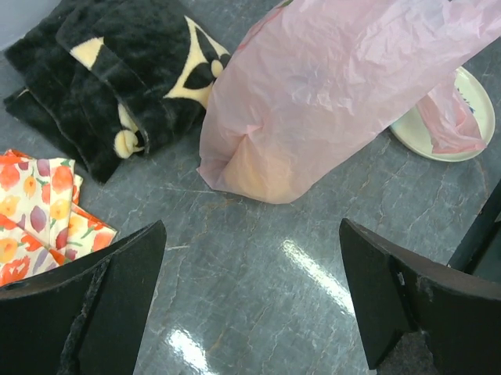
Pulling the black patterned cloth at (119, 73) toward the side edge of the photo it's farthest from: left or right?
right
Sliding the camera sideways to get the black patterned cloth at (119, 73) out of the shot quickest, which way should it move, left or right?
right
